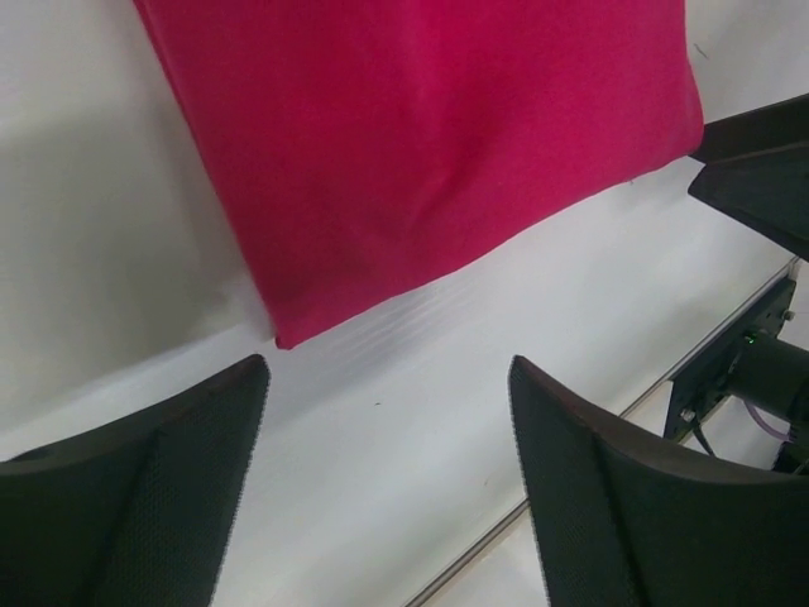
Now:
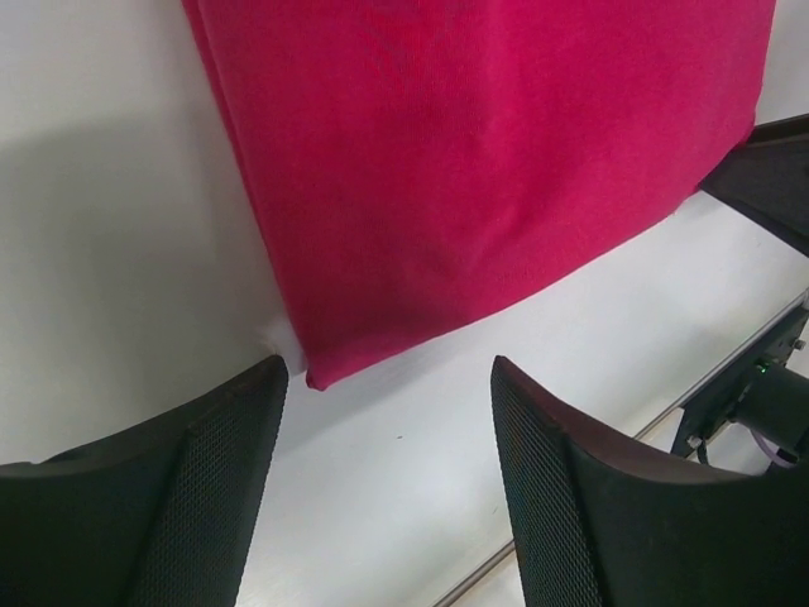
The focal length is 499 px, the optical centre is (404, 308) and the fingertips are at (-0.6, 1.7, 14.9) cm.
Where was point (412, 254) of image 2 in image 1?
[357, 217]
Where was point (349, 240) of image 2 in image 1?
[300, 209]
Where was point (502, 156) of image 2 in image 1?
[432, 122]
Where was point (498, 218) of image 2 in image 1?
[432, 180]
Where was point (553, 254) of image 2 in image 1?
[490, 215]
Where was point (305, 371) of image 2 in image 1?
[273, 337]
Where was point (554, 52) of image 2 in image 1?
[471, 25]
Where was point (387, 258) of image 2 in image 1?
[334, 221]
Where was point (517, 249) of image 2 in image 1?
[454, 210]
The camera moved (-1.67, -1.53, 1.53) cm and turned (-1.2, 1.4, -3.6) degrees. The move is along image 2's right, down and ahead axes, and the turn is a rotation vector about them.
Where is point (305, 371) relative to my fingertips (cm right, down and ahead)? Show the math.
Match in image 1: (273, 337)
Lens distortion: small
Corrected for the turn = (273, 337) rotated by (1.2, -1.4, 3.6) degrees = (259, 318)
Parallax in y = 318 - 371 = -53 px
Pixels from centre = 318 - 308 = 10 px
Depth = (focal length * move down - pixels from centre * move ahead) / parallax = (499 * (-1.53) - 10 * 1.53) / (-53) = (-763.47 - 15.3) / (-53) = -778.77 / (-53) = 14.7 cm
Right of the camera = (x - centre x) * depth / focal length = (305 - 404) * 14.7 / 499 = -2.9 cm
Down from the camera = (y - centre y) * depth / focal length = (371 - 308) * 14.7 / 499 = 1.9 cm
Offset = (right, down, depth) - fingertips = (-2.9, 1.9, 14.7) - (-0.6, 1.7, 14.9) = (-2.3, 0.2, -0.2) cm
Would the fingertips close on that exact spot? maybe
